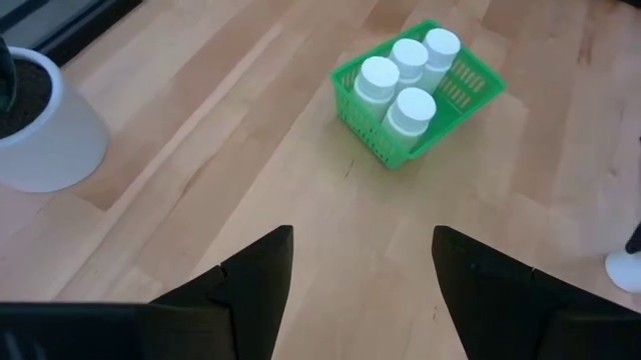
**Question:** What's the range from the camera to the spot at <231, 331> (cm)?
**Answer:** 6.2 centimeters

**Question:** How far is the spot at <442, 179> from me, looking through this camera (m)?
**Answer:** 0.342 meters

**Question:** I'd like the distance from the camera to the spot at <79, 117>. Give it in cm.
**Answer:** 26.5 centimeters

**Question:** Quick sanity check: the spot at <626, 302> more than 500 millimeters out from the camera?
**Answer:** no

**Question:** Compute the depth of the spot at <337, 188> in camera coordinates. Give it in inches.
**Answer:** 12.7 inches

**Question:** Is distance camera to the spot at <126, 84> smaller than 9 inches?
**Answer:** no

